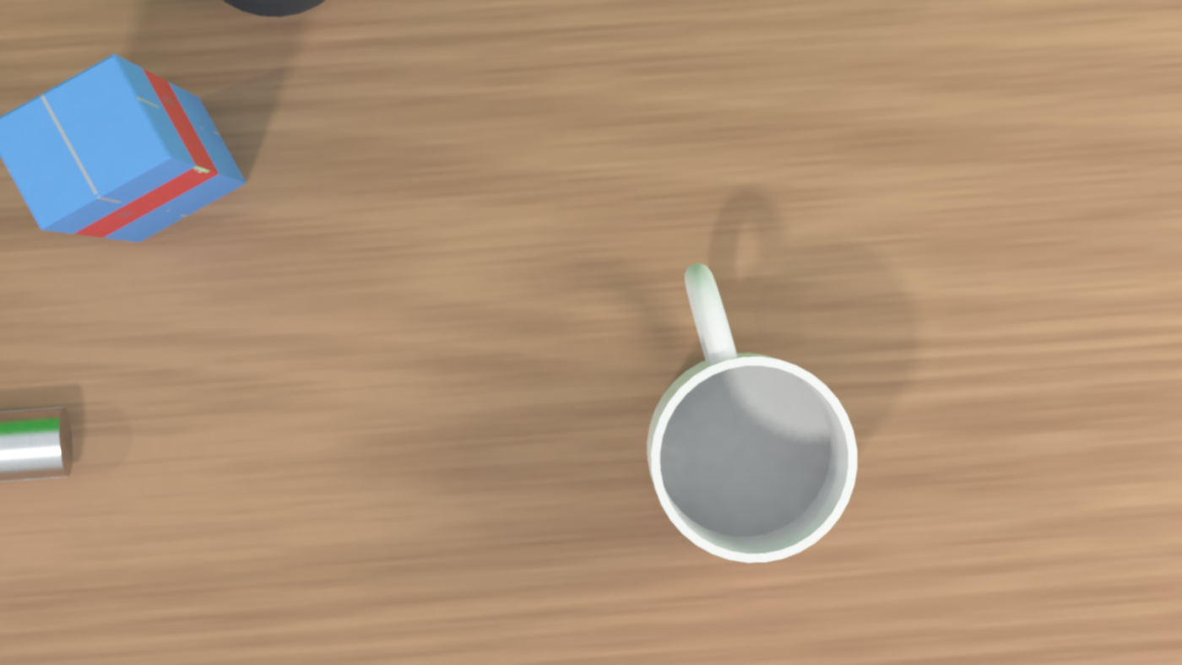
depth reading for the point at <698, 300>	106 cm.
sensor-to-mug located at <748, 446> distance	112 cm.
depth margin the point at <1108, 455> over the box located at <116, 154>	20 cm.
